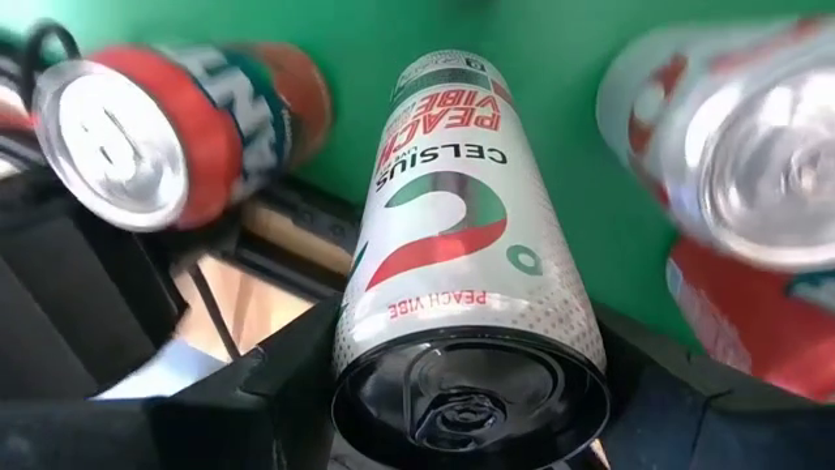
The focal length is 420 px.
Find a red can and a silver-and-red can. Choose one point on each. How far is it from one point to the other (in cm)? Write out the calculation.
Red can: at (758, 312), depth ≈ 15.8 cm
Silver-and-red can: at (172, 125), depth ≈ 13.6 cm
Difference across the image ≈ 21.8 cm
Depth difference = 15.8 - 13.6 = 2.2 cm
Straight-line distance = √(difference across the image² + depth difference²) = √(21.8² + 2.2²) = 21.9 cm
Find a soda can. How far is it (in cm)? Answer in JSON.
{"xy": [471, 358], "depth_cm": 7.0}
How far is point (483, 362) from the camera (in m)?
0.071
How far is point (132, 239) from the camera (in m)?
0.178
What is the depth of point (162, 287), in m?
0.192
